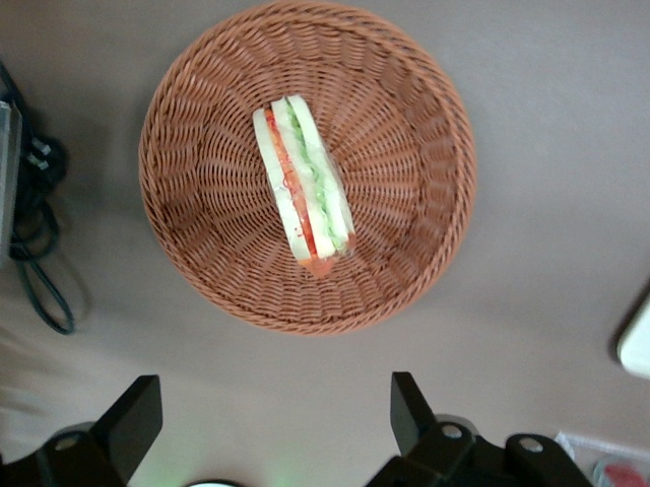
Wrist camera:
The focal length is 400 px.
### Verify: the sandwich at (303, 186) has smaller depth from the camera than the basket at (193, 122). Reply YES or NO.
YES

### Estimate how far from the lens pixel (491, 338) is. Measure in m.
0.460

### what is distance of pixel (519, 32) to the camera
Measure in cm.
34.2

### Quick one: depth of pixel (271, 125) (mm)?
330

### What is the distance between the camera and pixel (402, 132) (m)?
0.362

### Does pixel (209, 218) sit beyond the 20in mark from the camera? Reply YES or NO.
NO

